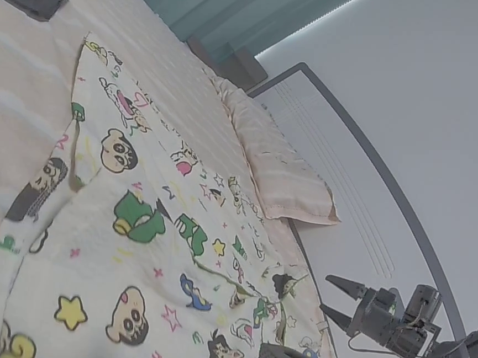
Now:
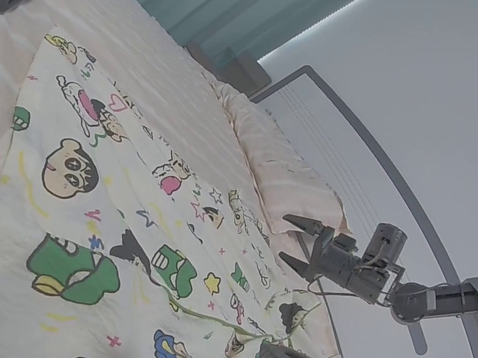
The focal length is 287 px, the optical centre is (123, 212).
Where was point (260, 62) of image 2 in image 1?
[257, 57]
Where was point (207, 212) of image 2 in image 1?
[212, 193]
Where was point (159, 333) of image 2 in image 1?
[183, 277]
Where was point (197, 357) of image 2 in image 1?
[210, 301]
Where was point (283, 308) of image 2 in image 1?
[276, 278]
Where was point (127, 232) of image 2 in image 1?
[158, 200]
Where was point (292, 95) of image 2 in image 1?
[287, 91]
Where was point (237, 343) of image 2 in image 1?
[238, 299]
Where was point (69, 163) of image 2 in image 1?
[116, 147]
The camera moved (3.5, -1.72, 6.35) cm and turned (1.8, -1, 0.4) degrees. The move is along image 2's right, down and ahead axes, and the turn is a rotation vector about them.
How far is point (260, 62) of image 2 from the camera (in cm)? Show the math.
Same point in image 1: (257, 57)
Lens distortion: too large to triangulate
Depth by eye ≈ 148.3 cm
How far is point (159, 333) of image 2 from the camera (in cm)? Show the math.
Same point in image 1: (183, 277)
Lens distortion: too large to triangulate
Depth by eye ≈ 20.0 cm
